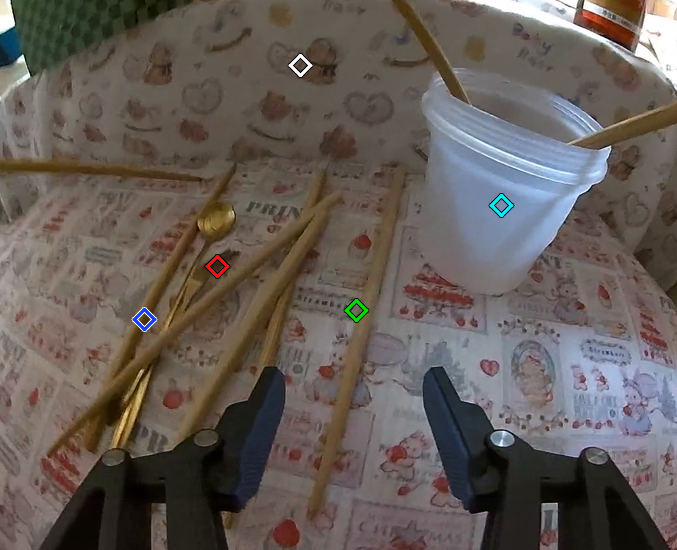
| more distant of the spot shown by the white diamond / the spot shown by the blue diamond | The spot shown by the white diamond |
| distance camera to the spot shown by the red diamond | 7.6 in |
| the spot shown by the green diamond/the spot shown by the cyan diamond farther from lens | The spot shown by the green diamond |
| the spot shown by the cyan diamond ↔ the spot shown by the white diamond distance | 6.7 in |
